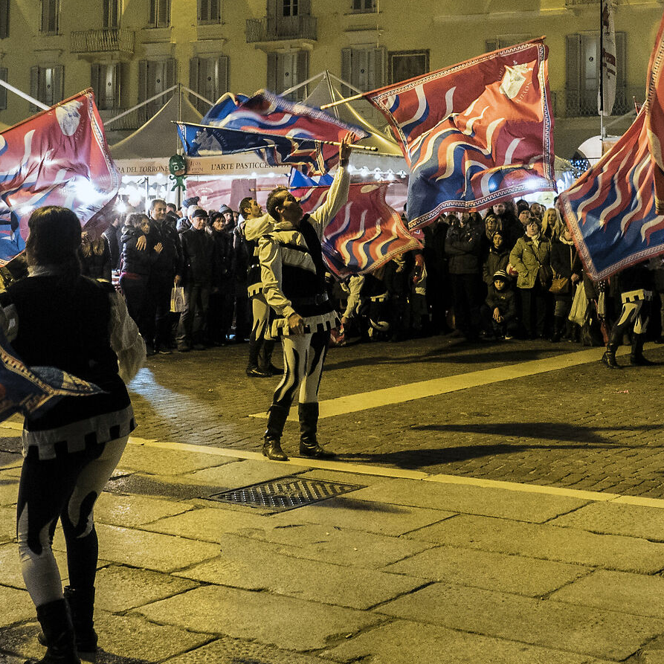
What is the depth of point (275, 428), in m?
8.279
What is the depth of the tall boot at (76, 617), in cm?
456.2
